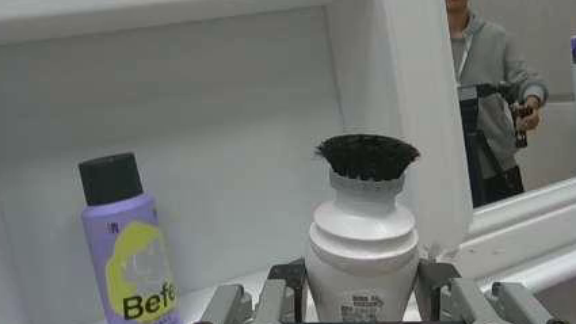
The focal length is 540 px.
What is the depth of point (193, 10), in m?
0.366
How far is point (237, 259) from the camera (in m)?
0.436
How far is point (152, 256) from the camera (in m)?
0.338
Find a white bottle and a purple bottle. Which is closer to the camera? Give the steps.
White bottle: at (362, 243), depth ≈ 18.1 cm
Purple bottle: at (130, 255), depth ≈ 32.8 cm
Depths: 18.1 < 32.8
Closer to the camera: white bottle
